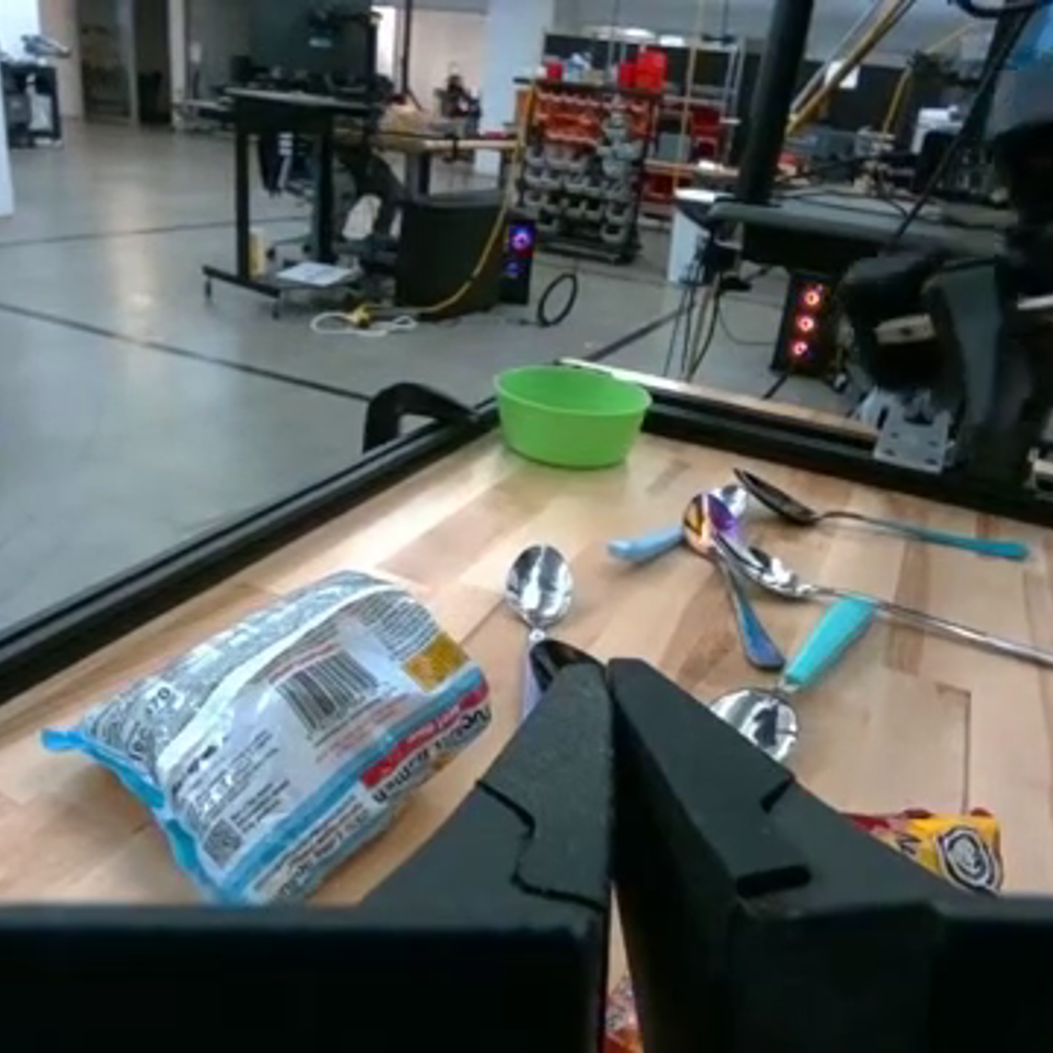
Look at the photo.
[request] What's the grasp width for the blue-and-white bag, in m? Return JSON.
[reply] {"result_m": 0.114}
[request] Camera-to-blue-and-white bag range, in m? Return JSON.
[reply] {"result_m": 0.301}
